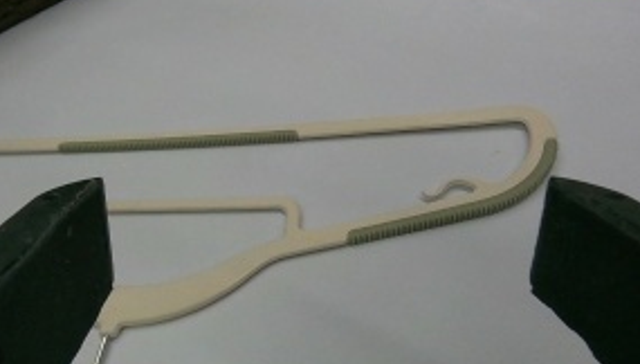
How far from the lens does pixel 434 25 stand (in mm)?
351

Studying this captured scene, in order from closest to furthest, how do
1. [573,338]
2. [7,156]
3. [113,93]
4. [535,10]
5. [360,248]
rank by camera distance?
[573,338] → [360,248] → [7,156] → [113,93] → [535,10]

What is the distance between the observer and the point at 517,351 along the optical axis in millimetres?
183

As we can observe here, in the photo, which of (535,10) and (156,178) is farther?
(535,10)

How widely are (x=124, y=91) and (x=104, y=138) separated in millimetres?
55

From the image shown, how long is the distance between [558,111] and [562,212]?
0.20 metres

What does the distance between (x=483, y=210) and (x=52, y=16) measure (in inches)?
15.95

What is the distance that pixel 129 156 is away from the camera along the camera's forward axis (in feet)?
0.90

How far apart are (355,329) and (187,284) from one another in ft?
0.24

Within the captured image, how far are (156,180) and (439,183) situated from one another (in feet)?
0.49

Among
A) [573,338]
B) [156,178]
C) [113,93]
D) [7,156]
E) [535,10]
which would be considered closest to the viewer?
[573,338]

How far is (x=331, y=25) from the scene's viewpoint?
36.5 cm

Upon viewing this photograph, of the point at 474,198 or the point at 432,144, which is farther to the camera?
the point at 432,144

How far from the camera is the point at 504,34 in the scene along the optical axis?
335 millimetres

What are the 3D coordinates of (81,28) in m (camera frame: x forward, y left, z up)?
(0.400, 0.206, 0.133)

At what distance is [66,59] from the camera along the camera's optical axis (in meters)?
0.36

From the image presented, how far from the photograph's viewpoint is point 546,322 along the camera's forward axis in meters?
0.19

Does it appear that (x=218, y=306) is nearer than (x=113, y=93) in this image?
Yes

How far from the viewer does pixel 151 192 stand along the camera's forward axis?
0.25m

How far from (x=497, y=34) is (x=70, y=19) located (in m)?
0.35

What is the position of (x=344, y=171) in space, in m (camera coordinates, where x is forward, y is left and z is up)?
(0.254, -0.012, 0.005)

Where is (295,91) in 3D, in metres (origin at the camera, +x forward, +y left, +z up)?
(0.308, 0.016, 0.058)

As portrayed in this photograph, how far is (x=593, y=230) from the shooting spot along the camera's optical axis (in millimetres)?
88
